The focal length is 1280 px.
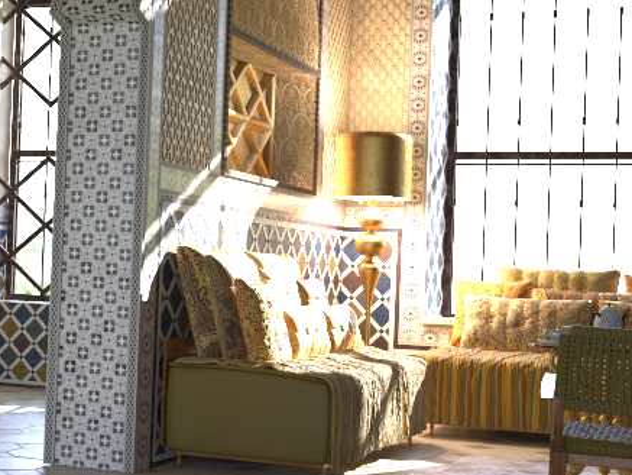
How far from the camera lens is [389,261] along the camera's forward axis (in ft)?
43.8

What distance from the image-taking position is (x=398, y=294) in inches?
523

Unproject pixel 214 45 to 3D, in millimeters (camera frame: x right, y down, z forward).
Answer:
(-787, -1486, 9929)

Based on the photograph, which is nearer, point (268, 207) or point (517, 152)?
point (268, 207)

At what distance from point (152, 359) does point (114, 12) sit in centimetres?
243

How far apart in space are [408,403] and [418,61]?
13.8 feet

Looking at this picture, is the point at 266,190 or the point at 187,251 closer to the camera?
the point at 187,251

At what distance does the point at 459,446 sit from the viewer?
11.1m

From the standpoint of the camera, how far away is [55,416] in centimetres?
884

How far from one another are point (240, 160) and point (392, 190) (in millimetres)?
1656

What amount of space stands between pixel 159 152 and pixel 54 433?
6.93 feet

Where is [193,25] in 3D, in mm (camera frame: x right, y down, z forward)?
(-916, -1579, 9522)

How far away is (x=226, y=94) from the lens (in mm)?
10170

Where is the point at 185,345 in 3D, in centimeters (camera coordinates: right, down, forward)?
(-96, 79, 936)

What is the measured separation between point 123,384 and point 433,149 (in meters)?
5.72

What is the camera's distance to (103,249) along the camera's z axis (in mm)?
8791

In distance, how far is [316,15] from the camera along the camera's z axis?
12350mm

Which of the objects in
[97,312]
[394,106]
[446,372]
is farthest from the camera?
[394,106]

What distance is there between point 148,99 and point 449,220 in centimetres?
605

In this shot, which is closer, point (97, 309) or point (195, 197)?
point (97, 309)

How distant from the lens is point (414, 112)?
43.7 ft

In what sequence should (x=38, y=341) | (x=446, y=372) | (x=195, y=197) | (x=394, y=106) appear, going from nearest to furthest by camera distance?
(x=195, y=197)
(x=446, y=372)
(x=394, y=106)
(x=38, y=341)

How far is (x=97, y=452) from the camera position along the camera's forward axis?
28.7ft
